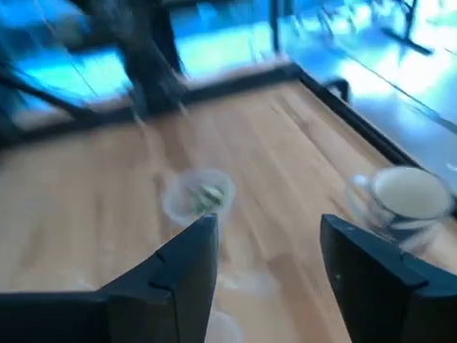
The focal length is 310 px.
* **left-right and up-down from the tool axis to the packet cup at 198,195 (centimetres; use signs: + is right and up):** -7.9, -14.5
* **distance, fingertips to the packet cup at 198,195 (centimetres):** 37.7
